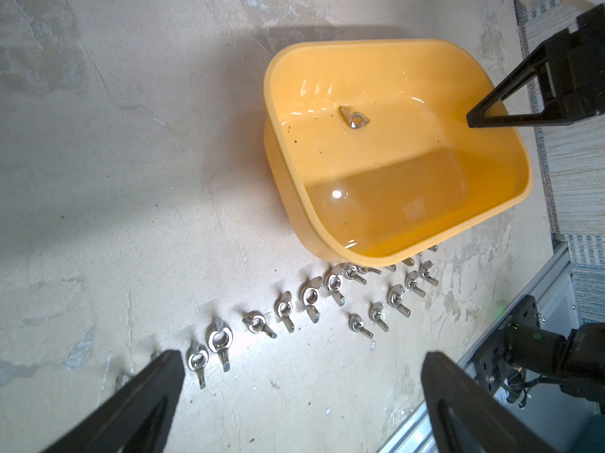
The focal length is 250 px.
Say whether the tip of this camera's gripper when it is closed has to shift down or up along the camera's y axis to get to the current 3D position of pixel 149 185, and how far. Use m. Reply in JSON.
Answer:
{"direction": "up", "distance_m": 0.077}

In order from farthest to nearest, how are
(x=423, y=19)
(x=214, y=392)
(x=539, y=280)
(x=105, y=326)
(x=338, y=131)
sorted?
1. (x=539, y=280)
2. (x=423, y=19)
3. (x=338, y=131)
4. (x=214, y=392)
5. (x=105, y=326)

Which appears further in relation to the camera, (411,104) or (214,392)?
(411,104)

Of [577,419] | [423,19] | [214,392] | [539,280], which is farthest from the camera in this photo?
[577,419]

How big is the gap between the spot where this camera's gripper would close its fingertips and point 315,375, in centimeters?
18.4

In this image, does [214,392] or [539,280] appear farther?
[539,280]

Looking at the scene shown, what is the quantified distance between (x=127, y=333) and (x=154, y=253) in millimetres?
55

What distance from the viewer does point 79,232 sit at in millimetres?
172

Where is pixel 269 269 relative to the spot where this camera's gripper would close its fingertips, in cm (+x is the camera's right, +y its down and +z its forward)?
(-3.2, -1.2, 13.7)

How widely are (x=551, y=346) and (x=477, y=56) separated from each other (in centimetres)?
43.0

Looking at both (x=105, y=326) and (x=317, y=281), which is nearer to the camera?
(x=105, y=326)

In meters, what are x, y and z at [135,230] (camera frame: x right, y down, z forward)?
(-0.121, 0.003, 0.186)

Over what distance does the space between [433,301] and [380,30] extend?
328 millimetres

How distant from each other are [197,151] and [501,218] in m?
0.486

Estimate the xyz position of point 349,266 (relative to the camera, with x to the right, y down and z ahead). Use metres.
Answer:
(0.050, 0.040, 0.270)

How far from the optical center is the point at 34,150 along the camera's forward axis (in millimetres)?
162

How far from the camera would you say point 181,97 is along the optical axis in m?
0.198

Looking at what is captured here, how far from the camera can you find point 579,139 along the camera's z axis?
48.9 centimetres

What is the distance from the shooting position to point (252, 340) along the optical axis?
0.742 ft

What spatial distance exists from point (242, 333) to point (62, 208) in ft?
0.503

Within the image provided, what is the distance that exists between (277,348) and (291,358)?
0.72 inches

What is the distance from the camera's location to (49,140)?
165 millimetres

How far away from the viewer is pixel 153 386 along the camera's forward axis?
0.249ft

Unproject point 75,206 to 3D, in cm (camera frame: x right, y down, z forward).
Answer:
(-15.1, -1.2, 17.1)

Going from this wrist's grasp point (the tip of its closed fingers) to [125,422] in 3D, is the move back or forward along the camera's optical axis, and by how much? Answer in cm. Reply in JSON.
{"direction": "back", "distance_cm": 3.2}

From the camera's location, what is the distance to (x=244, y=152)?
22.1 cm

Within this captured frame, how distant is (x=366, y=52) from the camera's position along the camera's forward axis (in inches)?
8.48
